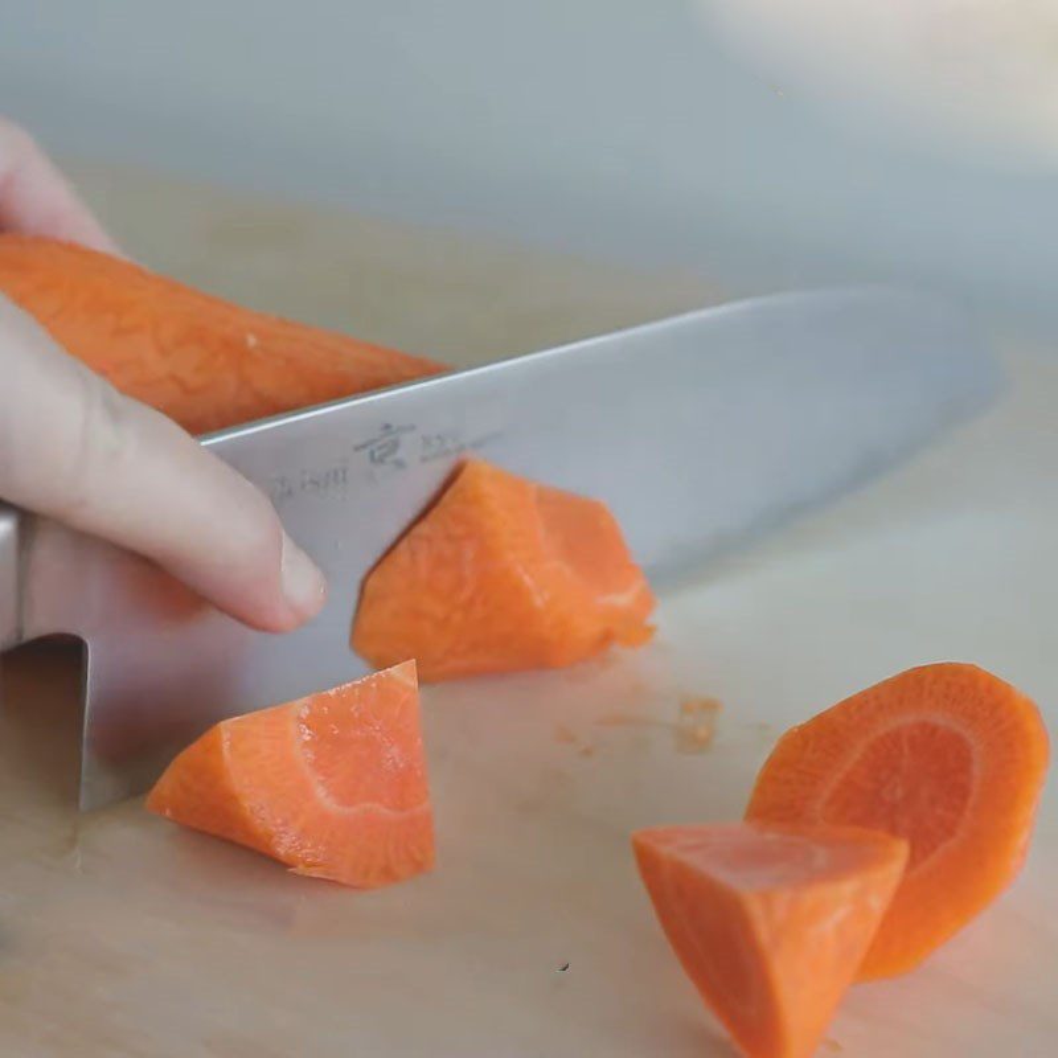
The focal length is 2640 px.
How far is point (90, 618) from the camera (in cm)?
35.7
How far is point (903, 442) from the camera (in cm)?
44.7
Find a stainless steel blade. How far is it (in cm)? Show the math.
Location: (533, 415)
Endpoints: (37, 627), (963, 323)
Size in pixels = √((963 − 37)² + (627 − 323)²) = 975 px
Real size ≈ 14.8 cm
Distance = focal length × real size ÷ size in pixels = 2640 × 14.8 ÷ 975 = 40.1 cm
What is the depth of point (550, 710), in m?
0.379
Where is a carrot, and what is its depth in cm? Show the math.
Location: (921, 794)
Endpoints: (894, 677), (952, 934)
Size in pixels = √((952 − 894)² + (934 − 677)²) = 263 px
Real size ≈ 3.3 cm
Distance = focal length × real size ÷ size in pixels = 2640 × 3.3 ÷ 263 = 33.1 cm
